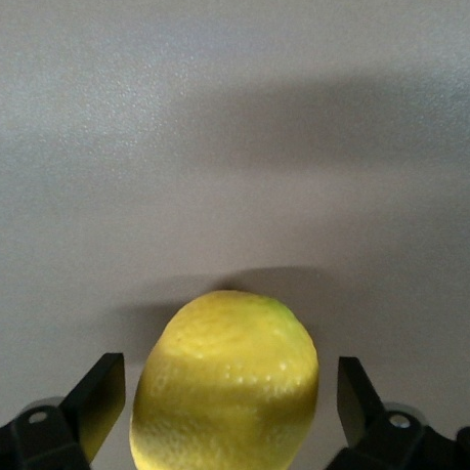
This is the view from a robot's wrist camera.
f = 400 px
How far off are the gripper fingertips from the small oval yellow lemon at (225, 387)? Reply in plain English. Something like 2.0 inches.
